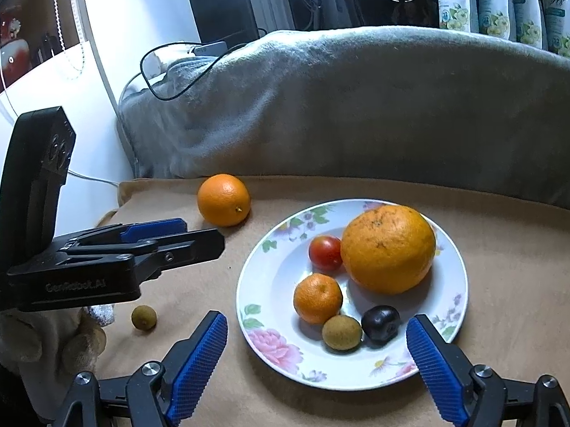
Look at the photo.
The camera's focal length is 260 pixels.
Could you say which is larger in real life, the yellowish fruit at [389, 243] or the brown-green fruit at [342, 333]?
The yellowish fruit.
Which horizontal direction does the yellowish fruit at [389, 243] take toward the floral plate at [290, 345] in this image, right or left?
Left.
From the floral plate at [290, 345], which vertical direction in the image leads to the yellowish fruit at [389, 243]? Say up or down.
Up.
The brown-green fruit at [342, 333] is the goal: which vertical direction on screen gets the yellowish fruit at [389, 243] there?
Down.
